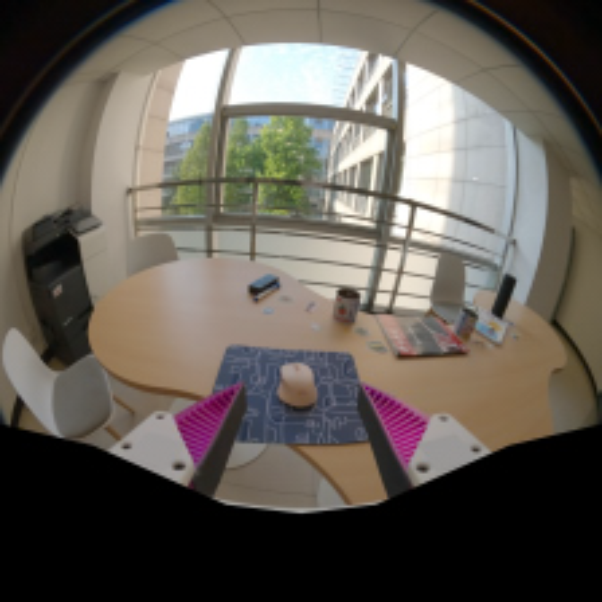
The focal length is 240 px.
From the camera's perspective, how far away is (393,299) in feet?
6.821

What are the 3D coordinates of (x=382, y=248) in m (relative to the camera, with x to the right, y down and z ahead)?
(0.722, -0.457, 1.964)

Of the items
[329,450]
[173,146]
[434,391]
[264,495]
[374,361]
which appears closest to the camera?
[329,450]

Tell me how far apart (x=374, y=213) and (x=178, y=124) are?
2.124 metres

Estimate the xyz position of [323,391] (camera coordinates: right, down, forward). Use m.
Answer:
(0.046, 0.184, 0.452)

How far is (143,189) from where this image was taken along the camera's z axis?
1724 millimetres

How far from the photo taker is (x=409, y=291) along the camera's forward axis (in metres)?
2.102

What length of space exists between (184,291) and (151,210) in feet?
5.914

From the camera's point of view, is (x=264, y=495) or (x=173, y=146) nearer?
(x=264, y=495)

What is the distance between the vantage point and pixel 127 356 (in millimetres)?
447

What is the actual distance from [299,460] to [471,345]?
0.952 metres

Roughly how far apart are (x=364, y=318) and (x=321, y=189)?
4.746ft

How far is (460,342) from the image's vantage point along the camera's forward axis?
0.628m

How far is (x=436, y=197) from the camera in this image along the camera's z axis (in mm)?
1887

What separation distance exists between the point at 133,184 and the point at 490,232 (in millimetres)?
3679

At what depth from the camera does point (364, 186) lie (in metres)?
1.786

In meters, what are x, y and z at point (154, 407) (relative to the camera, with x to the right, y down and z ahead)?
(-0.873, 0.636, 1.083)

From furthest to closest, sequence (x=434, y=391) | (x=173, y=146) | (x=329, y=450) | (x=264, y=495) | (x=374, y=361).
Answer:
(x=173, y=146), (x=264, y=495), (x=374, y=361), (x=434, y=391), (x=329, y=450)

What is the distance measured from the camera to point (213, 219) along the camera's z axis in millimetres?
1938

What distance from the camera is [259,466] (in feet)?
3.060

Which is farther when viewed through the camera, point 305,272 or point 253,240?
point 305,272

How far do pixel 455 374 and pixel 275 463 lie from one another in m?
0.937

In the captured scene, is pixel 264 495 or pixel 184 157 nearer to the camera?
pixel 264 495
